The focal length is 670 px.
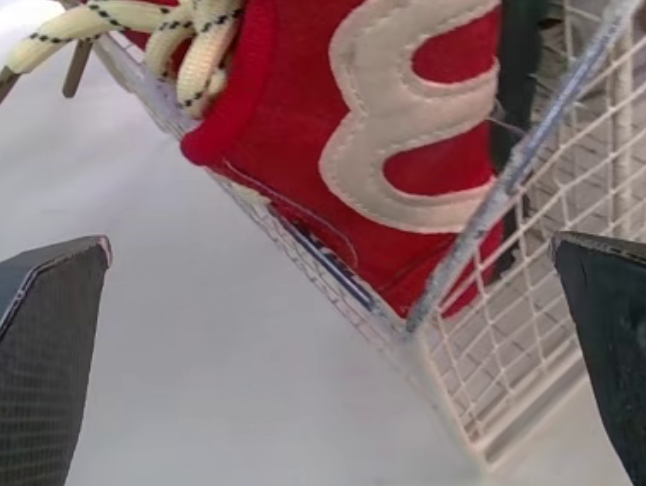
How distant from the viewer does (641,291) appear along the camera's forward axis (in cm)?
8.1

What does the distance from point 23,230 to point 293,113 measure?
294 mm

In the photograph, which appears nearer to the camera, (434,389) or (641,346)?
(641,346)

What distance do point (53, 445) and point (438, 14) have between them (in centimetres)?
8.3

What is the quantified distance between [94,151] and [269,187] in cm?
27.9

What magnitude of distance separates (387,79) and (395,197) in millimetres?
26

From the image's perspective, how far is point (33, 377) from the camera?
0.242ft

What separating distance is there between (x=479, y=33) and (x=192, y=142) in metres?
0.053

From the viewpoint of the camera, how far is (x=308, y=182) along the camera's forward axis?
12.4 centimetres

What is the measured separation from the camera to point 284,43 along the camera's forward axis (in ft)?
0.343

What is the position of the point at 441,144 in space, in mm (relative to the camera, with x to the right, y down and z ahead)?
(22, -18, 124)

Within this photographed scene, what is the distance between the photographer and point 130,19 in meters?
0.128

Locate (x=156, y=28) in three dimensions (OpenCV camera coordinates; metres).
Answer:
(-0.032, -0.042, 0.126)

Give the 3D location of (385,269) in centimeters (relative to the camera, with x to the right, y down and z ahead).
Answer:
(1.3, 0.6, 14.4)

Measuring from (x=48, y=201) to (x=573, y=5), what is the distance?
31.4 centimetres

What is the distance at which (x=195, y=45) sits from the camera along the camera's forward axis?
112mm

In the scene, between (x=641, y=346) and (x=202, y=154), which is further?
(x=202, y=154)

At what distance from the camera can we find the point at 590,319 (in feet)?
0.309

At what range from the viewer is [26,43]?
0.421 feet

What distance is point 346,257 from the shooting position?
0.142 metres
